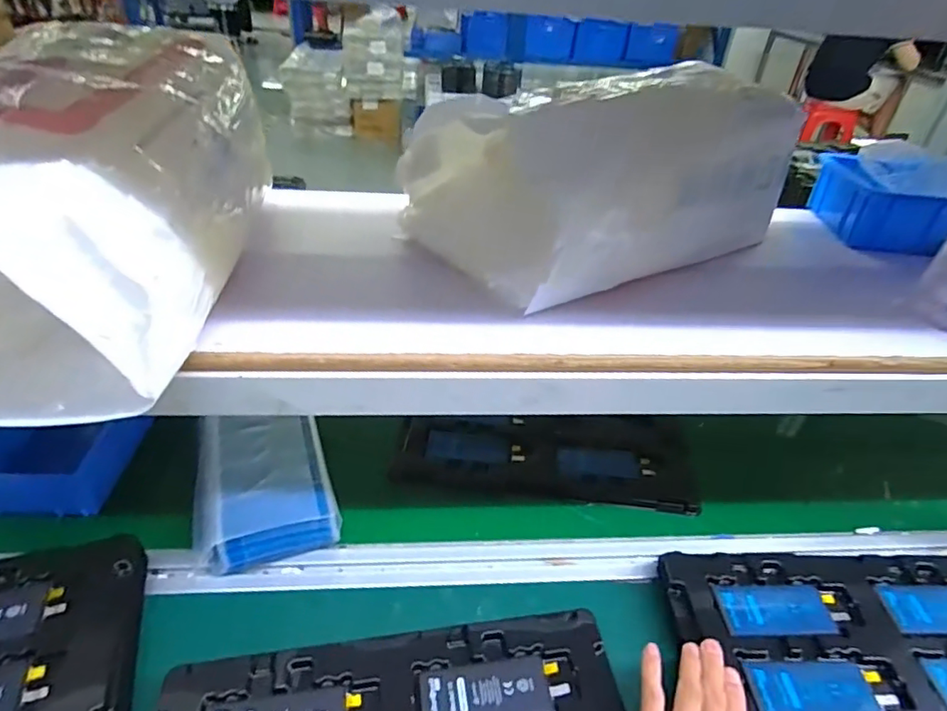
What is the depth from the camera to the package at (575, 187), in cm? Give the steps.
Edges: (400, 217), (789, 161)
Real size across the line of sight ≈ 37.8 cm
Apparent size = sqrt((789 - 400)^2 + (217 - 161)^2) = 393 px
Focal length ≈ 550 px
Distance = focal length * real size / apparent size = 550 * 37.8 / 393 = 52.9 cm
